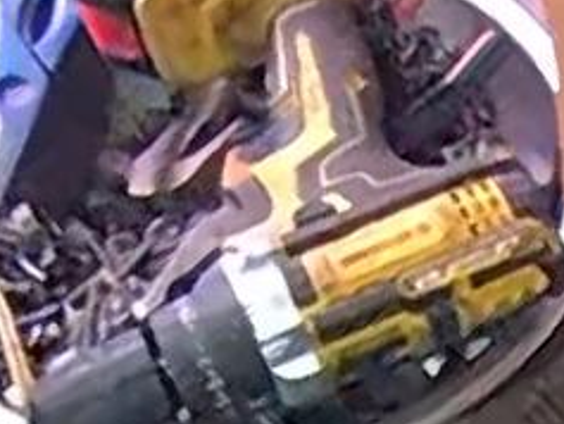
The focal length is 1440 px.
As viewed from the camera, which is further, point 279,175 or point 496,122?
point 496,122

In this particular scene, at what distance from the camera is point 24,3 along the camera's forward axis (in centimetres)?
64.1

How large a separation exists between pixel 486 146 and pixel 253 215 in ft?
0.352

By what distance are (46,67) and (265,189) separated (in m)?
0.144

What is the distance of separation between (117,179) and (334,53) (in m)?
0.180

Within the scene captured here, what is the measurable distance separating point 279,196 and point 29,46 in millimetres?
159

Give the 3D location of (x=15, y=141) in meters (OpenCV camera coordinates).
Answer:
(-0.107, -0.028, 0.602)

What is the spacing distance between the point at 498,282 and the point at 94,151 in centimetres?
25.1

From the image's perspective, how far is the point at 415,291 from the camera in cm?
49.4

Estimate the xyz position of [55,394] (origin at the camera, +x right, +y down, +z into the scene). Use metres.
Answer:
(-0.077, 0.062, 0.502)

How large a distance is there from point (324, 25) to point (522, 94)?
0.090 metres

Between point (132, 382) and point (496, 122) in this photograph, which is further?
point (496, 122)

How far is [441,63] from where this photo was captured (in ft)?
2.010

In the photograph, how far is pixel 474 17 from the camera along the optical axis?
616 mm

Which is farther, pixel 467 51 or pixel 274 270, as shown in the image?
pixel 467 51

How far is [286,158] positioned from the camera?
1.766 ft

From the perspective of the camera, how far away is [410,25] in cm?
61.7

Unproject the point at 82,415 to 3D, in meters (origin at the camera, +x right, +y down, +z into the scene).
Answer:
(-0.068, 0.070, 0.501)

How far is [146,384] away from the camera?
50.0 cm

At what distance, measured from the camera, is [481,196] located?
51.0cm

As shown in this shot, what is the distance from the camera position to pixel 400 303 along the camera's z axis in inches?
19.45
